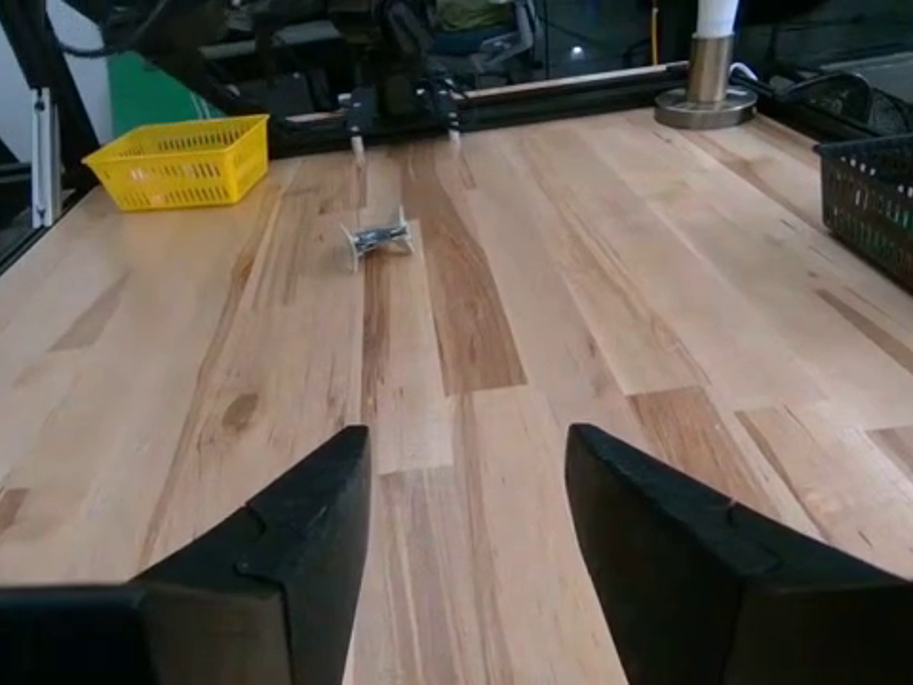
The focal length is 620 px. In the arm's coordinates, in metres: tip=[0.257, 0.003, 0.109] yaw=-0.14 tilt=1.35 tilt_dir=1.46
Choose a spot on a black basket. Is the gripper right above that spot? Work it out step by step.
Black basket: pixel (877, 215)
Going straight down, the gripper lands: below the image
Gap right in the image: about 0.246 m
Gap up in the image: about 0.256 m
Image right, in the arm's axes = (cos(yaw), sin(yaw)) = (cos(-0.14), sin(-0.14)) = (0.990, -0.140)
Image up, in the arm's axes = (-sin(yaw), cos(yaw)) = (0.140, 0.990)
Move = gap right * image right + gap up * image up = 0.246 * (0.990, -0.140) + 0.256 * (0.140, 0.990) = (0.279, 0.219) m
Goal = tip + move = (0.257, 0.003) + (0.279, 0.219) = (0.536, 0.222) m
Distance to move = sqrt(0.279^2 + 0.219^2) = 0.355 m
Lined up (within 0.02 m)? 0.355 >= 0.02, so no
